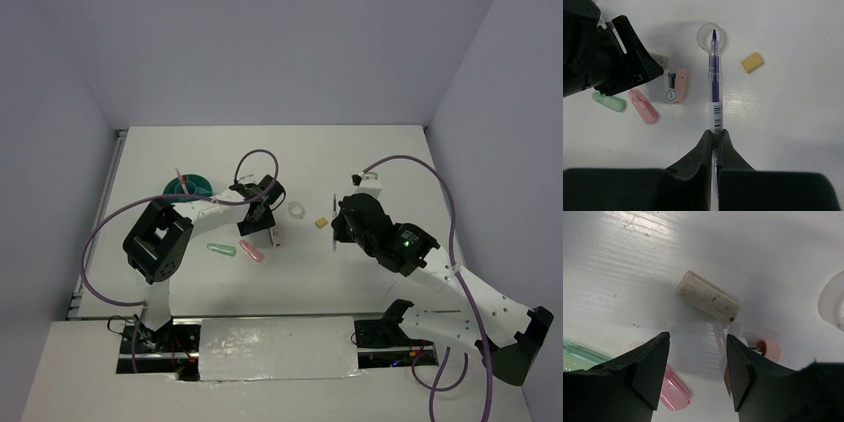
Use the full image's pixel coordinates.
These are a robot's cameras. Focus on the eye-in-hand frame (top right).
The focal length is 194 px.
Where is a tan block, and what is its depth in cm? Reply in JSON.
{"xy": [751, 62], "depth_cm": 33.2}
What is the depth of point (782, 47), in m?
0.331
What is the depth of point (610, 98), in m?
0.406
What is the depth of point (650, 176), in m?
0.033
